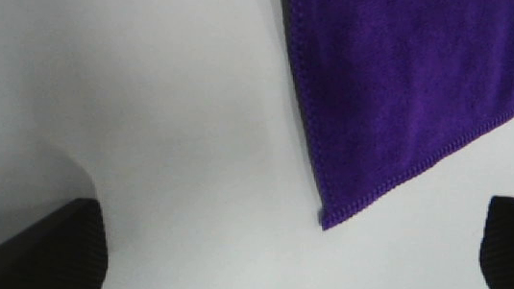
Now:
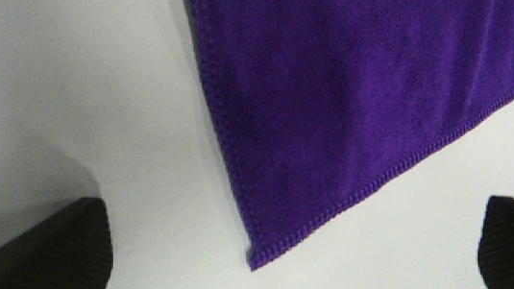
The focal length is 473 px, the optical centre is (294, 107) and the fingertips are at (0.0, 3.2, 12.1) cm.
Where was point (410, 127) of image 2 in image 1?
[464, 108]
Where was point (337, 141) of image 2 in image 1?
[401, 115]
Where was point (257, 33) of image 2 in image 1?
[337, 10]
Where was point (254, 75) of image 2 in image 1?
[332, 49]
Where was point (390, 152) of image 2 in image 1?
[446, 130]
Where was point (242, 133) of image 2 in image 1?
[321, 102]
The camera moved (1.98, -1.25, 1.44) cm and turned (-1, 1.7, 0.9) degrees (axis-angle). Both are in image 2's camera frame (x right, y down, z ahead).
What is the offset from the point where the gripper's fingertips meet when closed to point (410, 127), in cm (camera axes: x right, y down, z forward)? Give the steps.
Same point in image 1: (464, 108)
Lens distortion: small
Corrected for the turn = (464, 108) rotated by (1, -1.7, -0.9) degrees = (448, 97)
Shift in x = 448 − 410 = 38 px
Pixels from centre = 448 − 294 = 154 px
Depth = (focal length × move right − pixels from centre × move ahead) ÷ shift = (473 × 1.98 − 154 × 1.44) ÷ 38 = (936.54 − 221.76) ÷ 38 = 714.78 ÷ 38 = 18.8 cm
Right of the camera = (x − centre x) × depth ÷ focal length = (410 − 294) × 18.8 ÷ 473 = 4.6 cm
Down from the camera = (y − centre y) × depth ÷ focal length = (127 − 107) × 18.8 ÷ 473 = 0.8 cm
From the fingertips = (right, down, depth) − fingertips = (4.6, 0.8, 18.8) − (0.0, 3.2, 12.1) = (4.6, -2.4, 6.7) cm
If I closed now, would that point be between the fingertips? no
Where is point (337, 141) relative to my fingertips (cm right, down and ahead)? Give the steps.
Same point in image 1: (401, 115)
Lens distortion: small
Corrected for the turn = (401, 115) rotated by (1, -1.7, -0.9) degrees = (386, 105)
Shift in x = 386 − 337 = 49 px
Pixels from centre = 386 − 294 = 92 px
Depth = (focal length × move right − pixels from centre × move ahead) ÷ shift = (473 × 1.98 − 92 × 1.44) ÷ 49 = (936.54 − 132.48) ÷ 49 = 804.06 ÷ 49 = 16.4 cm
Right of the camera = (x − centre x) × depth ÷ focal length = (337 − 294) × 16.4 ÷ 473 = 1.5 cm
Down from the camera = (y − centre y) × depth ÷ focal length = (141 − 107) × 16.4 ÷ 473 = 1.2 cm
From the fingertips = (right, down, depth) − fingertips = (1.5, 1.2, 16.4) − (0.0, 3.2, 12.1) = (1.5, -2.0, 4.3) cm
If I closed now, would that point be between the fingertips? no
